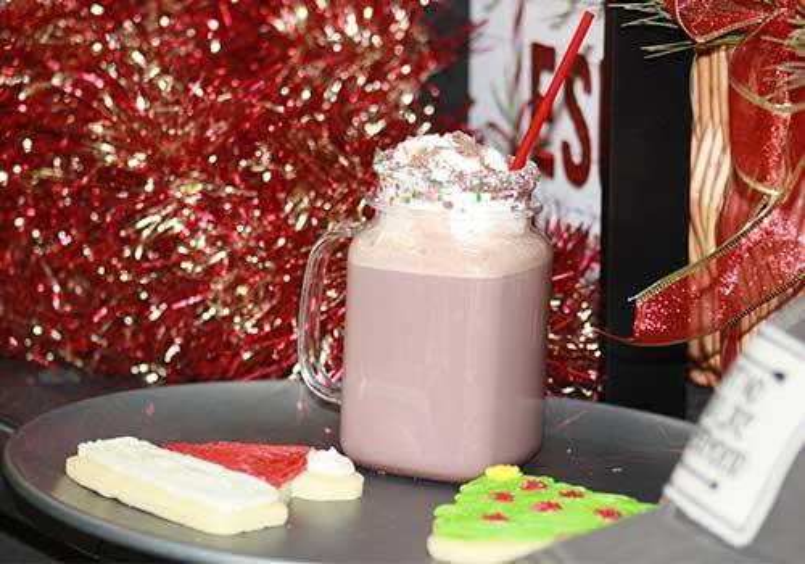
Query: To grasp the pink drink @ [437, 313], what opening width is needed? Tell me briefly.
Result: Around 10.0 cm, I'd say.
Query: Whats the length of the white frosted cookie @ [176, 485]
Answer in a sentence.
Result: It's about 8.9 cm long.
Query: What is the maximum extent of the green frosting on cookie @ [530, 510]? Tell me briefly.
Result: 8.5 cm, roughly.
